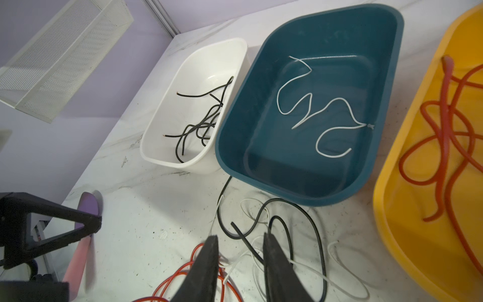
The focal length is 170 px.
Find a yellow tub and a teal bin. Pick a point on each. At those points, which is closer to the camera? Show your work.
Yellow tub: at (425, 247), depth ≈ 14.3 cm
Teal bin: at (267, 153), depth ≈ 24.7 cm
Depths: 14.3 < 24.7
Closer to the camera: yellow tub
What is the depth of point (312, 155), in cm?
21.8
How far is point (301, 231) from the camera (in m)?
0.190
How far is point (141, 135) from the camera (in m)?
0.438
